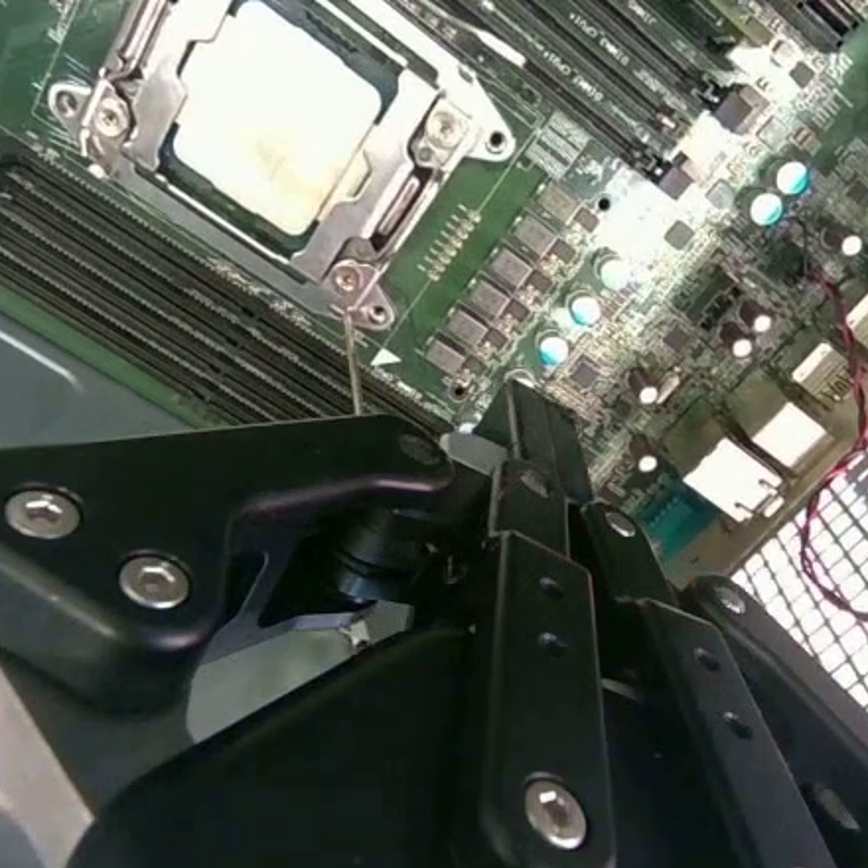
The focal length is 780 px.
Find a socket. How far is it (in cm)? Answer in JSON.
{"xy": [375, 243], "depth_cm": 21.2}
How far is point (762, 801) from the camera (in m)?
0.073
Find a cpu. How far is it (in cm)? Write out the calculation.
Pixel: (277, 111)
Endpoints: (189, 65), (343, 165)
Size in the image = sqrt((343 - 189)**2 + (165 - 65)**2) = 184 px
Real size ~ 4.3 cm
Distance = focal length * real size / size in the image = 780 * 4.3 / 184 = 18.2 cm
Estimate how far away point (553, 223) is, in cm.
21.1
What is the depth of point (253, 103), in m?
0.192
